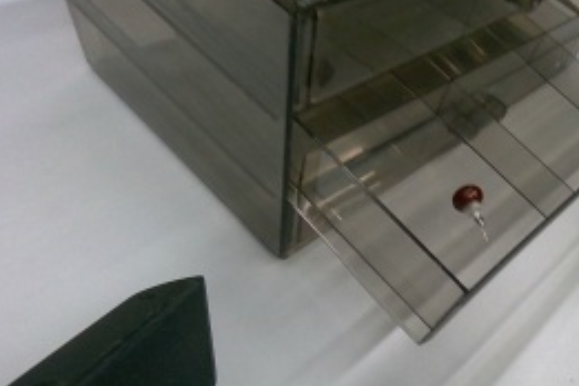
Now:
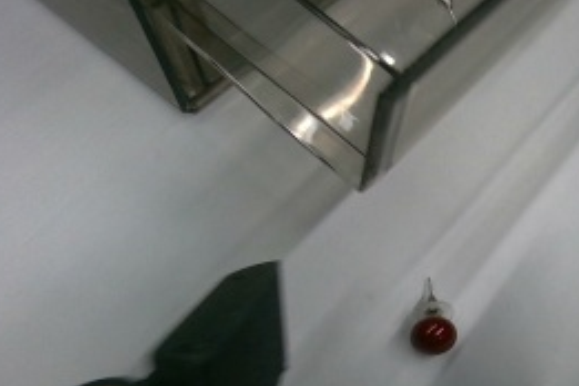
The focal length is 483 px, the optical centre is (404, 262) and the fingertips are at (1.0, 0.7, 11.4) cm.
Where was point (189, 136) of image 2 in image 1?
[277, 276]
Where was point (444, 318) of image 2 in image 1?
out of view
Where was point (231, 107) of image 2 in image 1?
[314, 257]
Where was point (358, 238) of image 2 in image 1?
[394, 368]
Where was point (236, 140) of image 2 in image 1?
[313, 282]
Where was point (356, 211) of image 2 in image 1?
[394, 347]
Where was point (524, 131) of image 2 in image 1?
[516, 300]
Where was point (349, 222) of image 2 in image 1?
[389, 356]
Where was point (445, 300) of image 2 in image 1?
out of view
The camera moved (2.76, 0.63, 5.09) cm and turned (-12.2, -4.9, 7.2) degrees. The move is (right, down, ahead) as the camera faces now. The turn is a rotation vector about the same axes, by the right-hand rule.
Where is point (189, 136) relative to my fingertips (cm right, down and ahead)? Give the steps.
Same point in image 1: (277, 276)
Lens distortion: small
With the camera's turn undone = (277, 276) rotated by (12.2, 4.9, -7.2) degrees = (315, 186)
Shift in x = 315 - 189 = 126 px
Pixels from centre = 315 - 404 = -89 px
Depth = (focal length · move right - pixels from centre · move ahead) / shift = (483 · 2.76 - (-89) · 5.09) / 126 = (1333.08 - (-453.01)) / 126 = 1786.09 / 126 = 14.2 cm
Right of the camera = (x - centre x) · depth / focal length = (189 - 404) · 14.2 / 483 = -6.3 cm
Down from the camera = (y - centre y) · depth / focal length = (136 - 262) · 14.2 / 483 = -3.7 cm
From the fingertips = (right, down, depth) - fingertips = (-6.3, -3.7, 14.2) - (1.0, 0.7, 11.4) = (-7.3, -4.4, 2.8) cm
Would closing now pinch that exact spot? no
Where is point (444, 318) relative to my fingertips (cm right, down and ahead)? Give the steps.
Same point in image 1: out of view, so can't triangulate
Estimated depth ≈ 12.1 cm
Right of the camera = (x - centre x) · depth / focal length = (444 - 404) · 12.1 / 483 = 1.0 cm
Down from the camera = (y - centre y) · depth / focal length = (318 - 262) · 12.1 / 483 = 1.4 cm
From the fingertips = (right, down, depth) - fingertips = (1.0, 1.4, 12.1) - (1.0, 0.7, 11.4) = (0.0, 0.7, 0.7) cm
Would closing now pinch that exact spot? maybe
